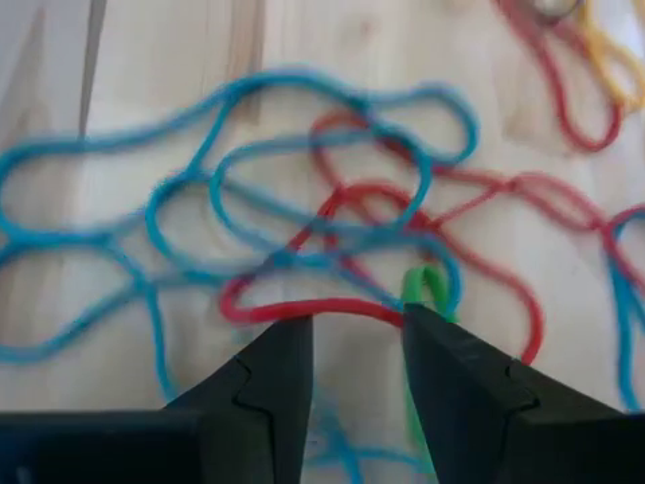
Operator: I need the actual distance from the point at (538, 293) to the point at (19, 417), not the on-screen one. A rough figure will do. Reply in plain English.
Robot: Estimated: 14cm.
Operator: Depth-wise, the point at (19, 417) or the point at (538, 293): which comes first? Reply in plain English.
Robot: The closer one is the point at (19, 417).
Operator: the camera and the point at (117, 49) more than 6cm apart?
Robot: yes
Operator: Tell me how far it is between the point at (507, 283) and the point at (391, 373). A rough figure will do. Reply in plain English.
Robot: It's about 5cm.
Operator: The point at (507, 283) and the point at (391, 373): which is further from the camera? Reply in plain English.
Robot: I think the point at (507, 283).
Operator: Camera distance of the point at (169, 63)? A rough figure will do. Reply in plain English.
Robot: I'd say 12cm.
